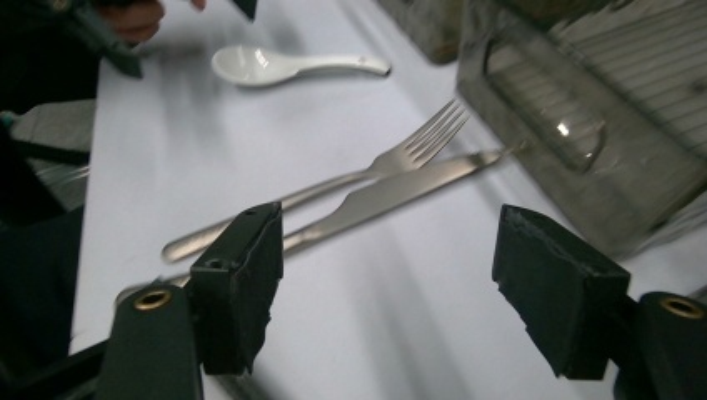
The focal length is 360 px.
Next, the distance between the point at column 436, row 50 and the fork at column 367, row 170. Answer in centimeters.

11.1

Which has the larger depth value, the point at column 529, row 274 or the fork at column 367, row 170?

fork at column 367, row 170

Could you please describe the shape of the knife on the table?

The knife is long and narrow, tapering toward the tip of its blade.

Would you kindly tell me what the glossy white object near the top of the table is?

It is a spoon.

Measure the point at column 144, row 204 to the point at column 292, row 139, straight line. Answer in centimeters.

10.6

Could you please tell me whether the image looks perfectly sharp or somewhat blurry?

The image looks somewhat blurry.

